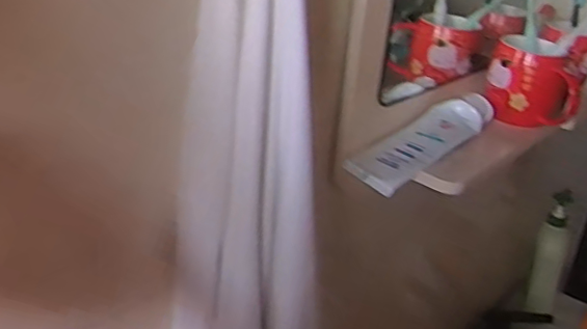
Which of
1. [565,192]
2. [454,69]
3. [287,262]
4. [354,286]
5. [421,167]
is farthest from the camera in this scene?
[354,286]

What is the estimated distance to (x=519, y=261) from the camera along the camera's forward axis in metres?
1.22

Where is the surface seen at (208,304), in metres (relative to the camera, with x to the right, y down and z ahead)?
(-0.063, 0.104, 0.478)

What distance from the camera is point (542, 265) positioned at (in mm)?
1178

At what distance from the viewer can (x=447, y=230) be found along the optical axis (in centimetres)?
139.9

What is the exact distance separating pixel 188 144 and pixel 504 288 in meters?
0.99

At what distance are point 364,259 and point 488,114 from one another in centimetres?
100.6

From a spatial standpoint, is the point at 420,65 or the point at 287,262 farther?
the point at 420,65

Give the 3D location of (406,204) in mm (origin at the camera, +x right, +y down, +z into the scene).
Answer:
(277, 99, 1524)

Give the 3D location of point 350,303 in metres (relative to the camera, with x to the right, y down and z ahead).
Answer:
(0.150, 0.363, 1.653)

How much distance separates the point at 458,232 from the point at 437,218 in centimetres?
8.4

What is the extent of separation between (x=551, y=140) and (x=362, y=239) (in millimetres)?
579

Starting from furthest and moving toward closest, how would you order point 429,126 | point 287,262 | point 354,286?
point 354,286 > point 429,126 > point 287,262

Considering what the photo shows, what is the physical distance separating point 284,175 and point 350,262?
1266mm

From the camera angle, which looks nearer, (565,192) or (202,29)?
(202,29)

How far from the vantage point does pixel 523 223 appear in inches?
48.85

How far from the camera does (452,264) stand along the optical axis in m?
1.33

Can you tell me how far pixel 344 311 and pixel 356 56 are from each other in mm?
1219

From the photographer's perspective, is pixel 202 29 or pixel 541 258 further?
pixel 541 258

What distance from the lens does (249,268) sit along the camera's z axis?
17.95 inches

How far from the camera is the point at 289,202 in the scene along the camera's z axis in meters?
0.45

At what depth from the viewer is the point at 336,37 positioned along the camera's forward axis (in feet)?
1.76

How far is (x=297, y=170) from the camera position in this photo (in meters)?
0.43
